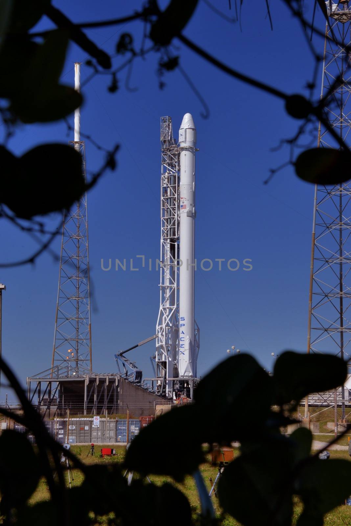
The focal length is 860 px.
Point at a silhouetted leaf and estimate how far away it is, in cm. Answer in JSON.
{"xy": [35, 89], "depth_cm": 88.2}
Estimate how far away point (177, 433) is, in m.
0.892
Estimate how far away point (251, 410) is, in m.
0.908
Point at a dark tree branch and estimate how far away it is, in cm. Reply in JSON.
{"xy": [231, 70], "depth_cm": 109.1}
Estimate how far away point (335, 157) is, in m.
1.056
